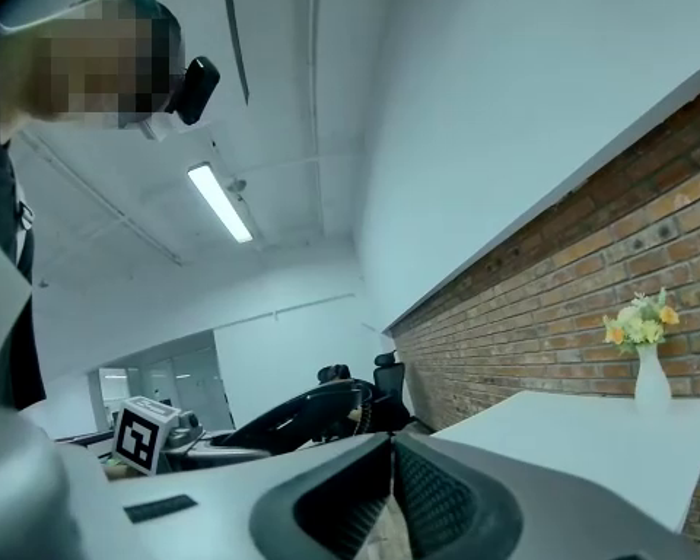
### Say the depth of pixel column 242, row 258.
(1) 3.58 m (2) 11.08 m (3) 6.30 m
(1)

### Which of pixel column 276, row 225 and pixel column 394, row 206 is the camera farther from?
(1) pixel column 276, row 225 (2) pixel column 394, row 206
(1)

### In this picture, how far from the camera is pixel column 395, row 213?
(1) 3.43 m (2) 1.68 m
(2)

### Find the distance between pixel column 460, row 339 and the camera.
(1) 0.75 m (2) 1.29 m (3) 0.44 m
(2)

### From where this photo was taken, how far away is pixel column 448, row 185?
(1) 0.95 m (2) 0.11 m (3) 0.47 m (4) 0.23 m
(1)

